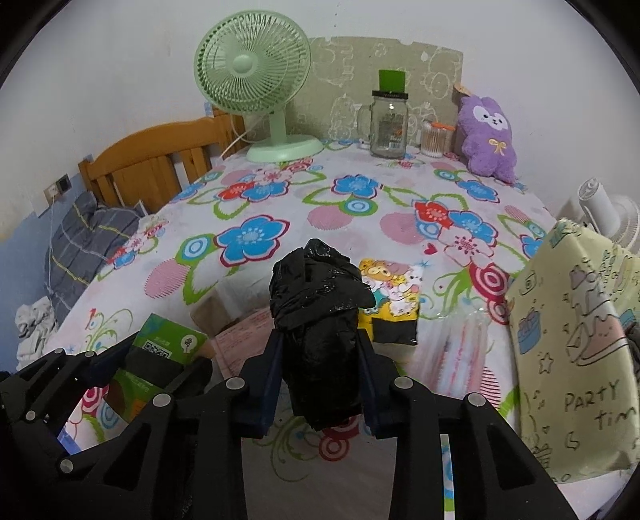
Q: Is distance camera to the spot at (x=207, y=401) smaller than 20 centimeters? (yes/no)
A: Yes
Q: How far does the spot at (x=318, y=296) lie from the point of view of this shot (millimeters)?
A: 113 millimeters
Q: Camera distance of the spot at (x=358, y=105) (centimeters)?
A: 48.8 centimeters
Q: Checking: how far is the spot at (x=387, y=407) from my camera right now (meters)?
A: 0.068 meters
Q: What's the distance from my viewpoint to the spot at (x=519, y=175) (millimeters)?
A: 473 millimeters
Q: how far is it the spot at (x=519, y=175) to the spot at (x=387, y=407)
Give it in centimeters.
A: 74.7 centimeters
